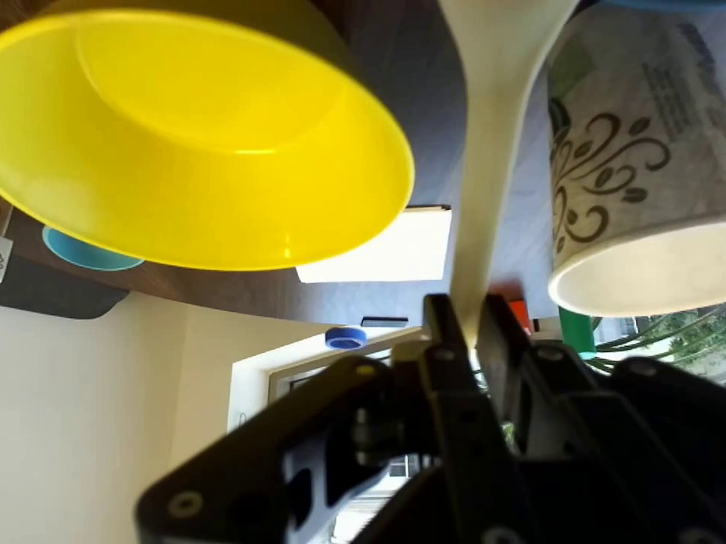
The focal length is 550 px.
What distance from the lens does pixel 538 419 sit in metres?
0.121

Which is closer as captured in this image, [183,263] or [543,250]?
[183,263]

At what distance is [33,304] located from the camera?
4.828 feet

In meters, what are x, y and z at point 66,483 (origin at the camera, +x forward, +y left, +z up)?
(1.443, 0.773, -0.553)

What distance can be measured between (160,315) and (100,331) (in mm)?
197

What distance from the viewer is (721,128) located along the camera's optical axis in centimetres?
18.6

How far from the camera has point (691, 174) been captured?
17.7 cm

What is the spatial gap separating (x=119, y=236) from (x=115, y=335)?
5.029 feet

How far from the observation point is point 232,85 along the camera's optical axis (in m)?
0.270

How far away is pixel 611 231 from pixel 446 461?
12.8cm

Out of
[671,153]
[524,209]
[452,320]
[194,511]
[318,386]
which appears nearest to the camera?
[194,511]

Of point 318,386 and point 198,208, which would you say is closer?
point 318,386

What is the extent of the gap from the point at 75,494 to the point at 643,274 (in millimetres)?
1608

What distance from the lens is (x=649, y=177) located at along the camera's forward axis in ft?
0.600

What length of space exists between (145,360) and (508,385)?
5.699 feet

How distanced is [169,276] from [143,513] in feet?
1.439

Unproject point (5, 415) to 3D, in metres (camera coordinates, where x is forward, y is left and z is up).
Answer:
(1.406, 0.906, -0.366)

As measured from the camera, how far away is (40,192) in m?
0.251

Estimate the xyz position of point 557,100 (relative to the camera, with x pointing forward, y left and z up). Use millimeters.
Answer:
(233, -82, 72)

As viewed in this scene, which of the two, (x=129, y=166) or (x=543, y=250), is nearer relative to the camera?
(x=129, y=166)

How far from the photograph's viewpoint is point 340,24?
0.790ft

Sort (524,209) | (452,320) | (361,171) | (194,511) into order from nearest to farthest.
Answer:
(194,511), (452,320), (361,171), (524,209)

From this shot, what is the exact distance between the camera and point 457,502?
0.074 m
